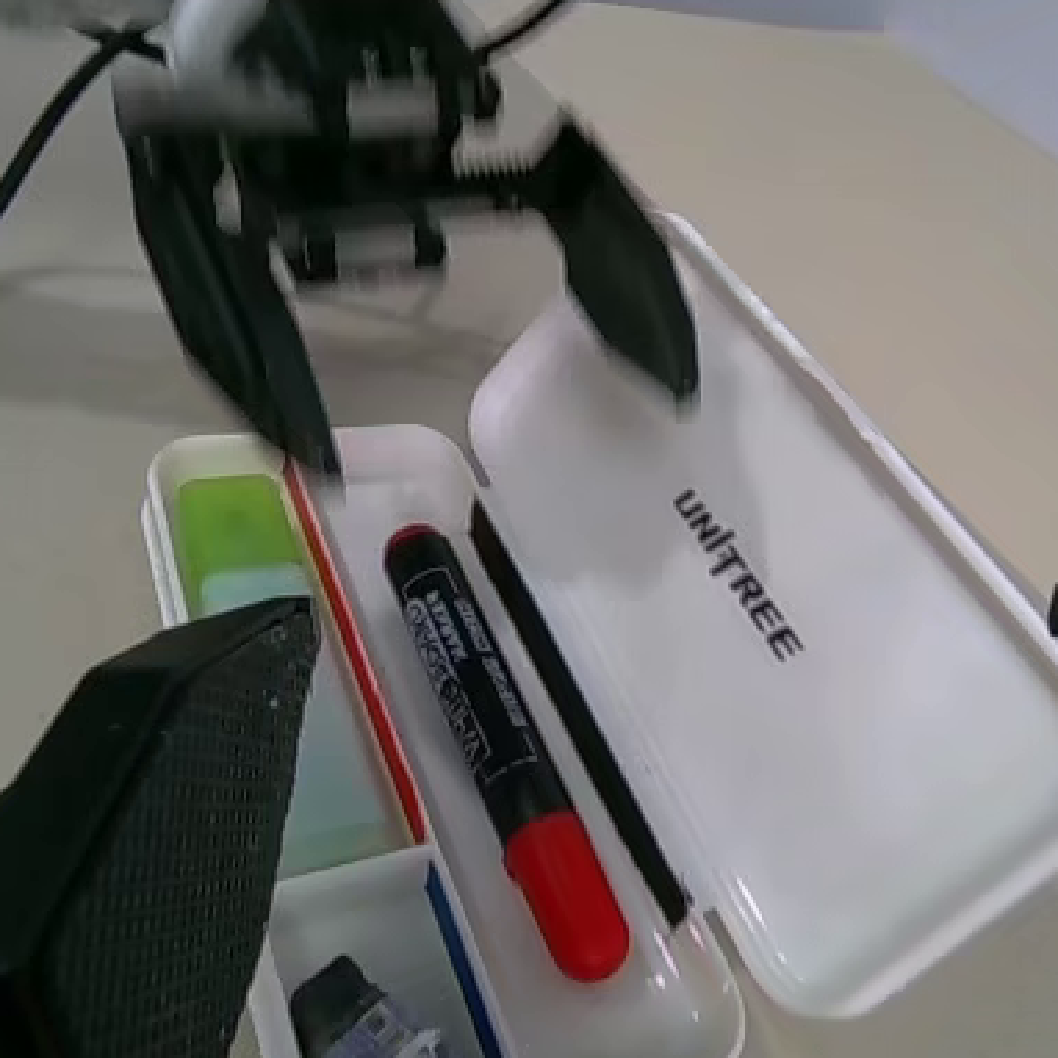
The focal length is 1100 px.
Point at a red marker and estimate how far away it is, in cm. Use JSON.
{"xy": [552, 862], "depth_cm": 22.8}
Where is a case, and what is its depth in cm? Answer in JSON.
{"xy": [823, 693], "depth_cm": 22.3}
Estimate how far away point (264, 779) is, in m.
0.088
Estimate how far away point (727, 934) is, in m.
0.238
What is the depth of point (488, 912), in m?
0.232
